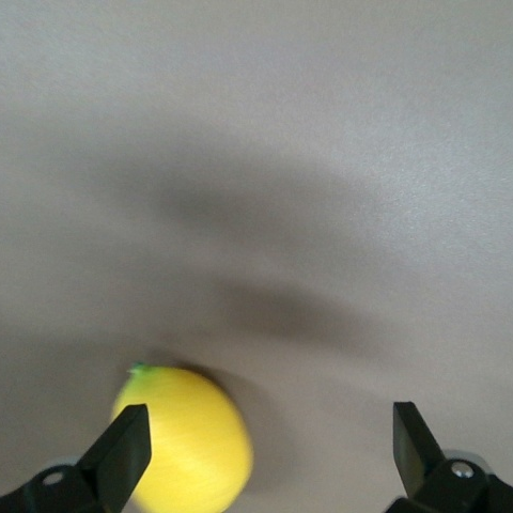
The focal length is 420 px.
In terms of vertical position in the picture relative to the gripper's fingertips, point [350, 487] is further down.
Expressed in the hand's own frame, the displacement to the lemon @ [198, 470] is 37 mm left, 44 mm down and 26 mm forward.
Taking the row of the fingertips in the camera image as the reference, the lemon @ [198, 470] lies below it.
